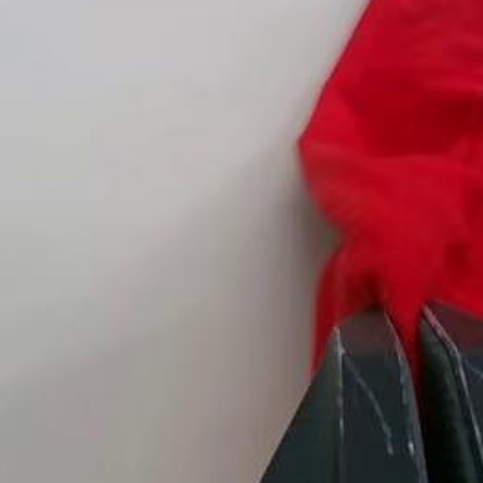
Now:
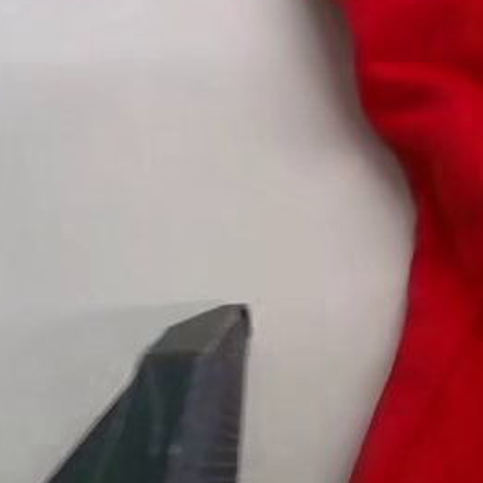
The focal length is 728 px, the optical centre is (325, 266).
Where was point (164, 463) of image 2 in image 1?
on the gripper
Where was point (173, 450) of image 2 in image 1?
on the gripper
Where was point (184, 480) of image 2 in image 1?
on the gripper
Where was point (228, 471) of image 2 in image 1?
on the gripper
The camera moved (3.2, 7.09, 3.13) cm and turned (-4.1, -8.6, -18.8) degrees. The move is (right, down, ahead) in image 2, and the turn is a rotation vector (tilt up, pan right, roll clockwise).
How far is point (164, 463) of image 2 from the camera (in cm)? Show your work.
In image 1: it moves with the camera, so can't triangulate
Estimated depth ≈ 6.3 cm
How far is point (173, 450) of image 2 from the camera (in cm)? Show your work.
In image 1: it moves with the camera, so can't triangulate
Estimated depth ≈ 6.4 cm
